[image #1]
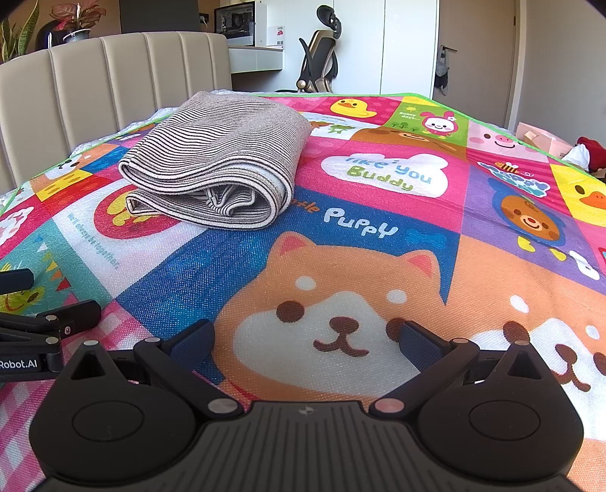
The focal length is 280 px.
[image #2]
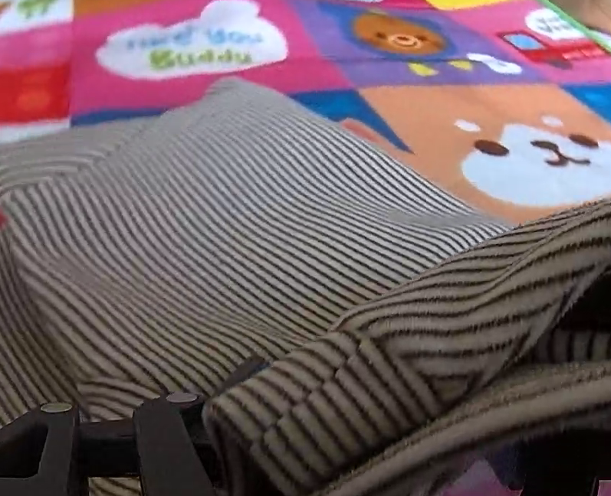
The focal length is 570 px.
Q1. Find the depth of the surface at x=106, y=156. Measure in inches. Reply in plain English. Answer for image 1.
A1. That's 16.0 inches.

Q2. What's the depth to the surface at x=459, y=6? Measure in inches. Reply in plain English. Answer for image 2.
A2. Maybe 23.3 inches.

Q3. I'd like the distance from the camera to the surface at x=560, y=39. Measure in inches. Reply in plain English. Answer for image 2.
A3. Roughly 21.1 inches from the viewpoint.

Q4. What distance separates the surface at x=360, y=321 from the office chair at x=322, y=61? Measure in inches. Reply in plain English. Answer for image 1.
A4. 73.9 inches or so.

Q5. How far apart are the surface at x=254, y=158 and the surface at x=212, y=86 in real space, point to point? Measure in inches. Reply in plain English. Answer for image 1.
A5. I get 44.0 inches.

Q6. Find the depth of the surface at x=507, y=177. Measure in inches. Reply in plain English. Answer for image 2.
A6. 12.4 inches or so.

